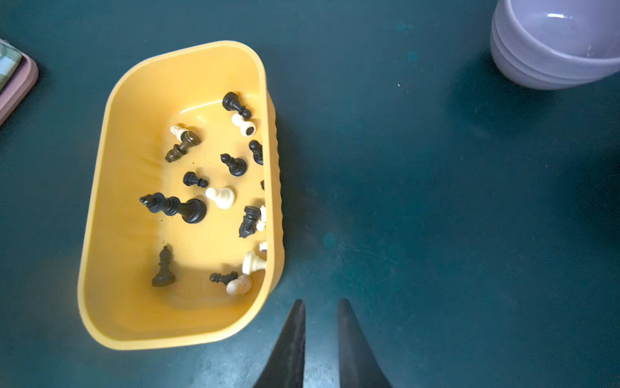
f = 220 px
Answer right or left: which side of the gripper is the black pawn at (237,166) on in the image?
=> left
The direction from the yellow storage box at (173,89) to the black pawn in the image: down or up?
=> down
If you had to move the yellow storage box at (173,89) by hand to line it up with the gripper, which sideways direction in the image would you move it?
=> right
